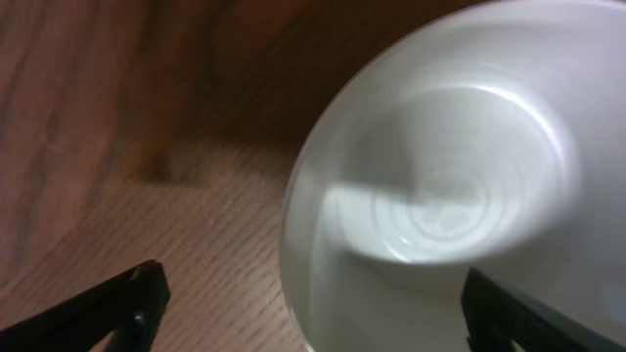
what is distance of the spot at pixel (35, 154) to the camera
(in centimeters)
~12.4 cm
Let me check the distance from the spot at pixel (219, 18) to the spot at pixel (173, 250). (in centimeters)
~9.3 cm
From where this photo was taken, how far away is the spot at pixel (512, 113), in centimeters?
~11.3 cm
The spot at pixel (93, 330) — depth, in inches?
~2.6 in
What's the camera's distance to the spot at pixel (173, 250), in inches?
~5.2 in
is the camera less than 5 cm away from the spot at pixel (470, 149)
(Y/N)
N
